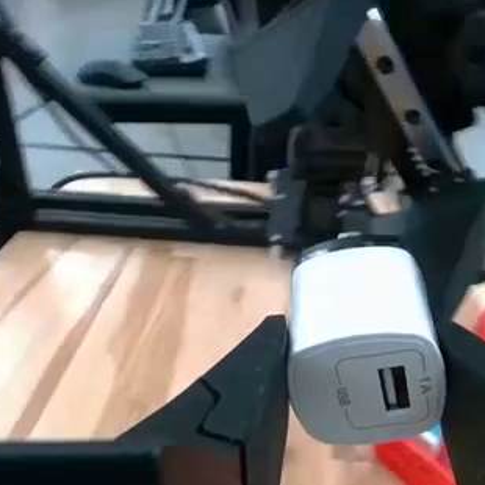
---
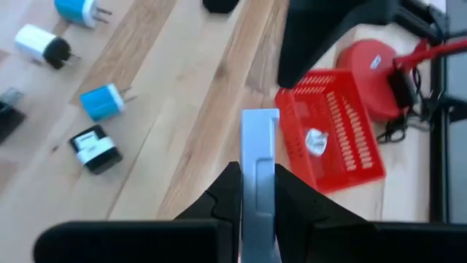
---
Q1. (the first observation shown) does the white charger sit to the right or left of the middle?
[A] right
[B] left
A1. [A] right

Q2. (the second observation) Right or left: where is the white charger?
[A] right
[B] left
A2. [B] left

